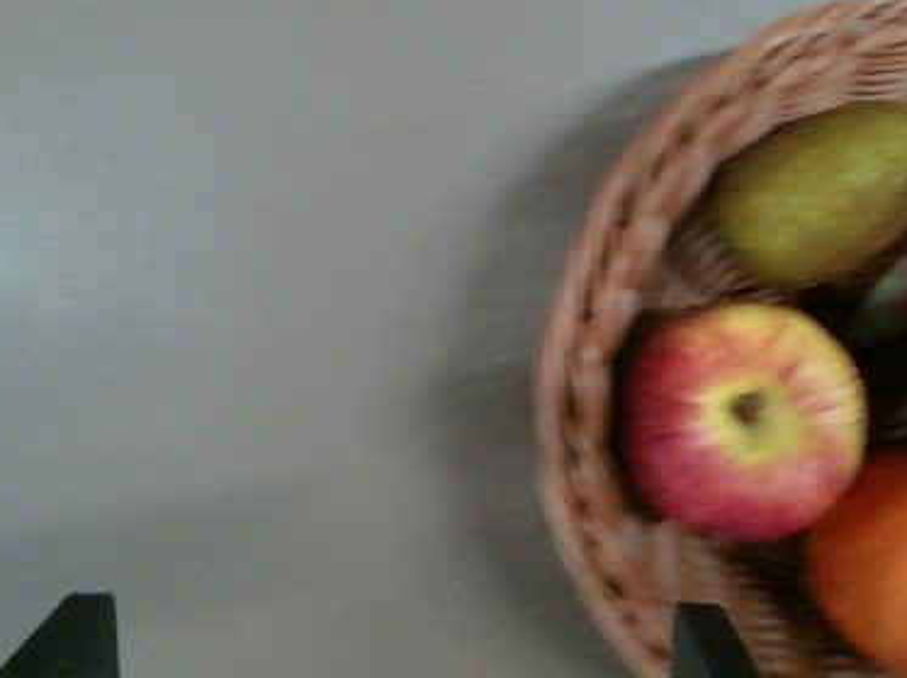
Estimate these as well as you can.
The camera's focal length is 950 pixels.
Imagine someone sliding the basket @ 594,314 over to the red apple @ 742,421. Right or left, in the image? right
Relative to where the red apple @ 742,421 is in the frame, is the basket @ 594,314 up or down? up
